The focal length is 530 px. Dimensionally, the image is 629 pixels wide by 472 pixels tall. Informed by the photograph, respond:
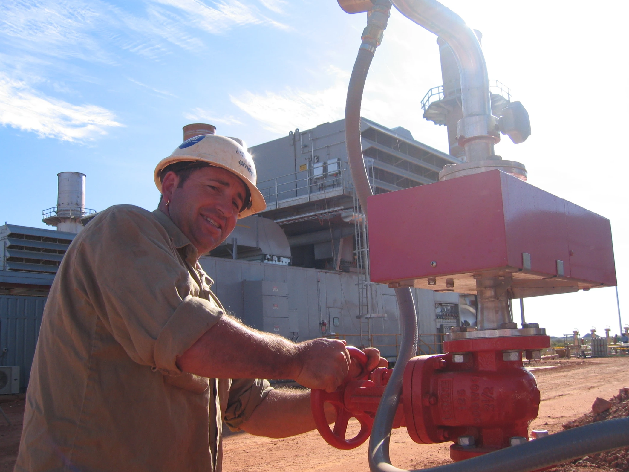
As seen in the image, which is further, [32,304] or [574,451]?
[32,304]

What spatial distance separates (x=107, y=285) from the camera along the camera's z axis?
1.62 meters

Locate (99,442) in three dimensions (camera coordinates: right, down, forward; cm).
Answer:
(-68, 65, 168)

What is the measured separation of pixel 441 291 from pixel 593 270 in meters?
0.53

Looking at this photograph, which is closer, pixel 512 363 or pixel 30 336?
pixel 512 363

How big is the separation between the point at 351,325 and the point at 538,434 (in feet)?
53.6

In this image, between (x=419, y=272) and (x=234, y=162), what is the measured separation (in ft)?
3.71

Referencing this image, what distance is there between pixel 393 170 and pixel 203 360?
18947 millimetres

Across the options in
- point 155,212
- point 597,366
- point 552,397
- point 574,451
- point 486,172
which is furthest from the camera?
point 597,366

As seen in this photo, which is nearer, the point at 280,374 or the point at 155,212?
the point at 280,374

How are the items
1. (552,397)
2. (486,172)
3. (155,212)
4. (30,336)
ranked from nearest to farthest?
(486,172), (155,212), (552,397), (30,336)

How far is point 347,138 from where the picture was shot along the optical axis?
2.32 meters

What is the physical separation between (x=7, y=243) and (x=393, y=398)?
13.5 meters

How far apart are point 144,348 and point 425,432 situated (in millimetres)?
889

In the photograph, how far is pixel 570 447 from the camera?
121 centimetres

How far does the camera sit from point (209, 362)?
155 centimetres

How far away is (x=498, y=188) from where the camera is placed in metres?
1.50

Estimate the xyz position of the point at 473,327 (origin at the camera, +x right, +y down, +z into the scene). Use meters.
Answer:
(0.55, 0.32, 1.85)

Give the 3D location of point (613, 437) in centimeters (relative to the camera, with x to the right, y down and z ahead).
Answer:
(67, 45, 119)

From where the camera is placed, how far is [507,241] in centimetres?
148

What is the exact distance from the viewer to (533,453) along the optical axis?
1245 millimetres

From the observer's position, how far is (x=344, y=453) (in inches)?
229

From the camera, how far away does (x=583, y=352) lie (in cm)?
2528
